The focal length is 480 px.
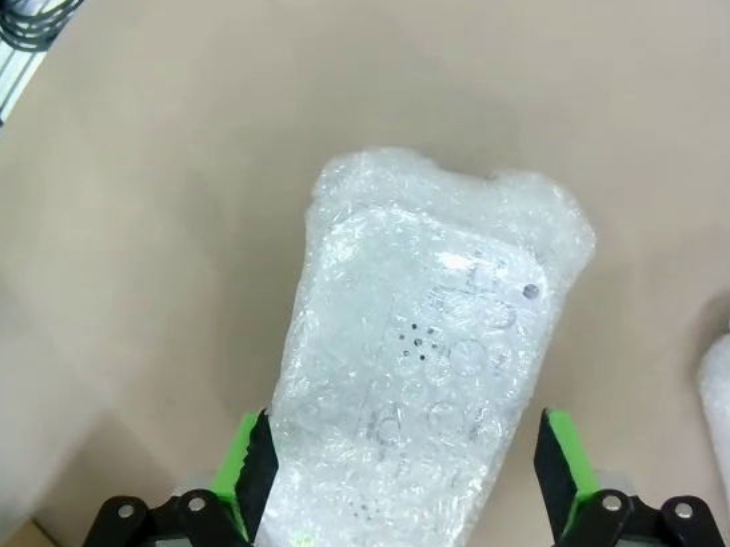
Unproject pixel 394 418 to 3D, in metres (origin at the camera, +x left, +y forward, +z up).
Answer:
(-0.009, 0.138, -0.043)

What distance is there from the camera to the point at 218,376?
0.679 ft

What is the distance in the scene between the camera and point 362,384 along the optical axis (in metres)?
0.139

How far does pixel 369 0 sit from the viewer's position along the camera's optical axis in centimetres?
17.1

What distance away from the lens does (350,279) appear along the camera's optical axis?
139mm

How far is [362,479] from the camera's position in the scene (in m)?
0.141

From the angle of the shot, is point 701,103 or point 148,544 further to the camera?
point 701,103

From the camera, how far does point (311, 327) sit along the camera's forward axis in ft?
0.462

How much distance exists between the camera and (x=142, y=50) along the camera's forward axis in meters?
0.185

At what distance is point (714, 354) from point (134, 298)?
0.841ft

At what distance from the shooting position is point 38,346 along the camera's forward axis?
0.219 m

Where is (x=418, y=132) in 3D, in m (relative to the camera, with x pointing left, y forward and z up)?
(-0.020, 0.179, 0.054)

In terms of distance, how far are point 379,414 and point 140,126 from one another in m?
0.157

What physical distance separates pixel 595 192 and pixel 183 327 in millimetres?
183

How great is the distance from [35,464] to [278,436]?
21.6cm

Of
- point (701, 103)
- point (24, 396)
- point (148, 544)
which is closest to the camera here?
point (148, 544)

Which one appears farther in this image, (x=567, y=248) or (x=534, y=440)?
(x=534, y=440)

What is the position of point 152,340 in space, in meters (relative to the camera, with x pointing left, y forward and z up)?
(0.098, 0.208, -0.031)

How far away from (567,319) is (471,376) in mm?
71

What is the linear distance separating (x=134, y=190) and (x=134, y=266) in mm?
34

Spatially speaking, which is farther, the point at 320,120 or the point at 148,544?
the point at 320,120

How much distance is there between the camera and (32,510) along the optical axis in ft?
0.813

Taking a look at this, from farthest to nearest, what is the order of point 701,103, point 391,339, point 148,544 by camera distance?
point 701,103 → point 391,339 → point 148,544
